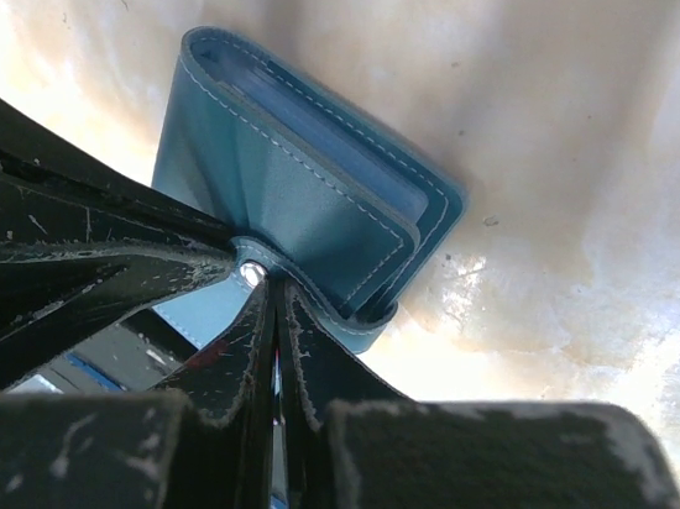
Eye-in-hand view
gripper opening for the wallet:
2 inches
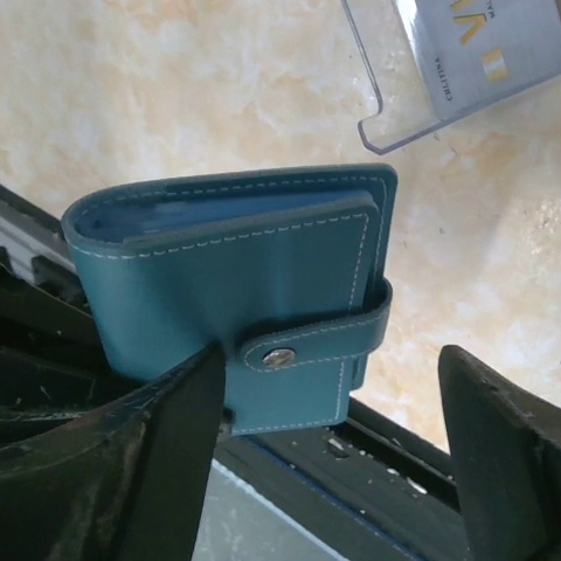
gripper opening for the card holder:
3 inches
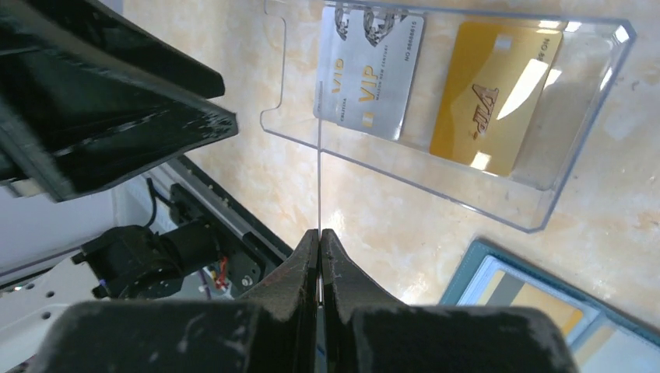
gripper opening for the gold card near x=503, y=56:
2 inches
